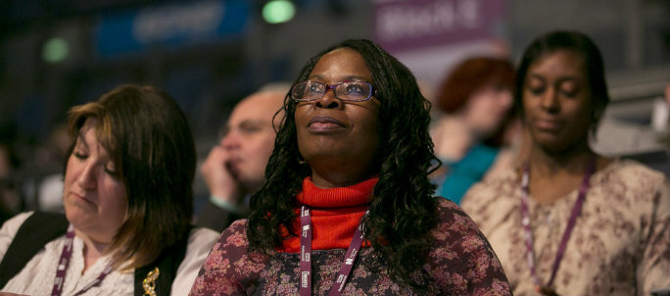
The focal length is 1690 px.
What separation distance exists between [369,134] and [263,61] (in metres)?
12.4

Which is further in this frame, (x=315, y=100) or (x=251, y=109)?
(x=251, y=109)

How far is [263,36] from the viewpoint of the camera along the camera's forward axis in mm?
16906

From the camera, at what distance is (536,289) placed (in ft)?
19.8

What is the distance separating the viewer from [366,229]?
4.21 meters

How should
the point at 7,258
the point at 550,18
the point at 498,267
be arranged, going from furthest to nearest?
the point at 550,18 → the point at 7,258 → the point at 498,267

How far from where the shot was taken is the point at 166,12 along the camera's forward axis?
712 inches

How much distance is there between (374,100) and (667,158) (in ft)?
10.9

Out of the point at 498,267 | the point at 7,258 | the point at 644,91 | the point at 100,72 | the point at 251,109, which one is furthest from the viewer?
the point at 100,72

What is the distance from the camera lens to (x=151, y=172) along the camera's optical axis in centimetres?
568

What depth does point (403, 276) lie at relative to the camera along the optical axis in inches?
159

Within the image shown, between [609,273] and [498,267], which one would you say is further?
[609,273]

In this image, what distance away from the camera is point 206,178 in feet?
25.4

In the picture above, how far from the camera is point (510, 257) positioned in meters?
6.42

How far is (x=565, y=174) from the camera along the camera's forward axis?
657 cm

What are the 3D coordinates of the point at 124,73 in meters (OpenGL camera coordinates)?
(-2.27, 0.81, -18.22)

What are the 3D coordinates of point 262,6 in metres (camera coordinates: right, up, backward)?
(-0.72, 1.40, -16.76)

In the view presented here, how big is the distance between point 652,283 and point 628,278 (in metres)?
0.16

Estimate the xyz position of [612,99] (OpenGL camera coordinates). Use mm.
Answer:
(1757, 307, -10689)

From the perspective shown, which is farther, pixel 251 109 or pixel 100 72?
pixel 100 72

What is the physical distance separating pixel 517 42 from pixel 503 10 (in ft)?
1.02

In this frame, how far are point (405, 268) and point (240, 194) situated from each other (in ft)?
11.8

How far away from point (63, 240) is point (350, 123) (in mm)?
1889
